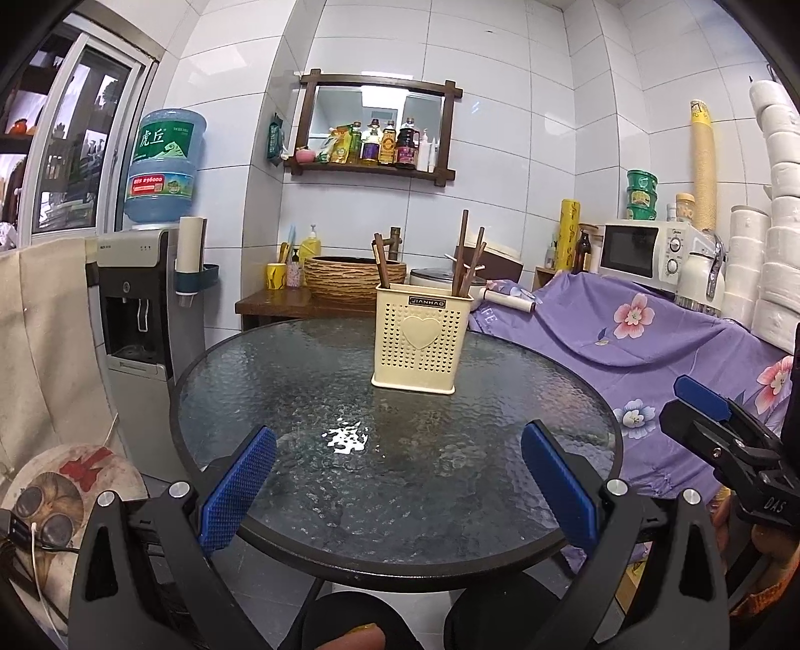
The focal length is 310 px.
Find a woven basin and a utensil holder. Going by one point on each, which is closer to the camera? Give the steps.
Woven basin: at (331, 278), depth ≈ 97.6 cm
Utensil holder: at (420, 323), depth ≈ 44.3 cm
Comparison: 44.3 < 97.6
Closer: utensil holder
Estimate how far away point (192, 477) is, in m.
0.228
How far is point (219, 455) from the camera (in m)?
0.271
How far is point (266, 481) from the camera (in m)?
0.253
